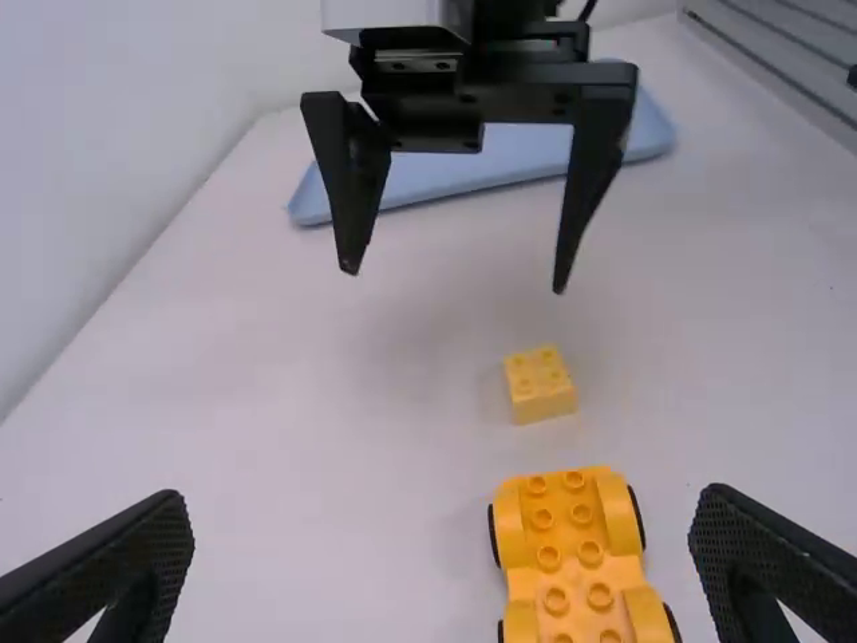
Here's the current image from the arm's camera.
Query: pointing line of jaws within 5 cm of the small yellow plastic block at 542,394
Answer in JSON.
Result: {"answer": false}
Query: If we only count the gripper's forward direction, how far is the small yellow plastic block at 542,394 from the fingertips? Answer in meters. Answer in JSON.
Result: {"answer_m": 0.160}
